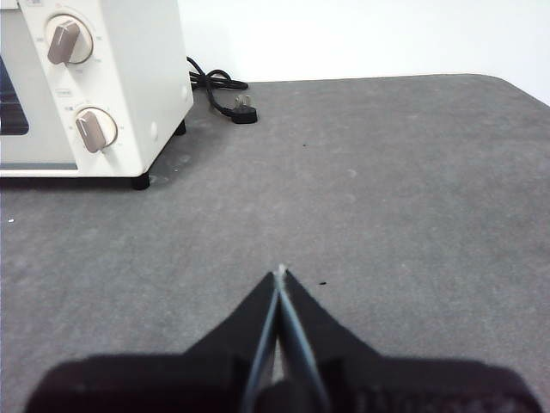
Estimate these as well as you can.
Comparing point (117,70) and point (265,296), the more distant object is point (117,70).
Looking through the camera, point (416,224) is about 345 mm away.
Comparing point (416,274) and point (331,169), the smaller distance from the camera belongs to point (416,274).
The camera sees point (412,232) at a depth of 335 mm.
Seen from the camera, point (397,211) lies at a depth of 362 mm.
The direct distance between point (117,70) and point (265,296) works out to 289 mm.
The estimated distance from point (331,169) to point (397,211) is 100 mm.
